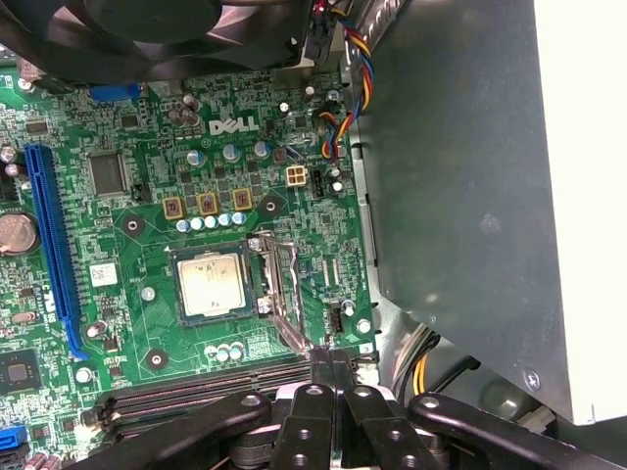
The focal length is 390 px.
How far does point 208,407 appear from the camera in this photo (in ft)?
0.33

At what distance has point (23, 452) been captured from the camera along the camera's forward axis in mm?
207

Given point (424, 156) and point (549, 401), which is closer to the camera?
point (549, 401)

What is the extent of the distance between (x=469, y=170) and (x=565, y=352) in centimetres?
5.7

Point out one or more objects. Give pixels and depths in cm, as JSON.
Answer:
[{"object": "cpu", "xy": [214, 282], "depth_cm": 21.1}, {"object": "green motherboard", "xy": [148, 137], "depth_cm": 20.8}]

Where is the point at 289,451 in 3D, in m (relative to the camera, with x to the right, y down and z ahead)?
(-0.005, 0.044, 0.080)

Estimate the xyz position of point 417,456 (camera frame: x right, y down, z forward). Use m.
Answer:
(0.022, 0.044, 0.078)

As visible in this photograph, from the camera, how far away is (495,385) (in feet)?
0.83

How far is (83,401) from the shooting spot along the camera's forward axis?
0.21 metres

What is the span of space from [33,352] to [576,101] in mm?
258

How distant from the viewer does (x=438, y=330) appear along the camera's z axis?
0.526ft

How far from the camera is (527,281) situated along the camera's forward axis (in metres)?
0.10

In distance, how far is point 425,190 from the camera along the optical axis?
0.15m

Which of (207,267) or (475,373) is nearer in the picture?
(207,267)

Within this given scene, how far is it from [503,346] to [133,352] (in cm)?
18.8

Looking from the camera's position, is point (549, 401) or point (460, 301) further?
point (460, 301)

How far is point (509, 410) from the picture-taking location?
25.6 centimetres

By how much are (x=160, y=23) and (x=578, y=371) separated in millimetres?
148
